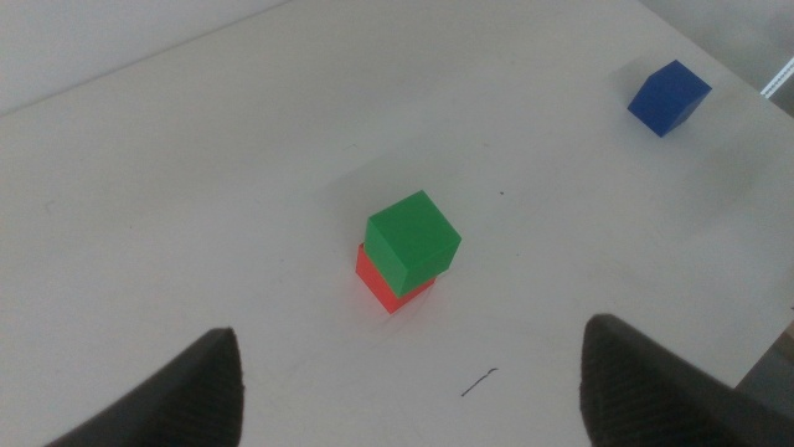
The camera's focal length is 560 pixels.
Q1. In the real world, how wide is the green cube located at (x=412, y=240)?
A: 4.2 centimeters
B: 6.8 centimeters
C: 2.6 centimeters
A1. B: 6.8 centimeters

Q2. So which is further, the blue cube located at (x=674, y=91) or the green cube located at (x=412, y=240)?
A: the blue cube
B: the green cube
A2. A: the blue cube

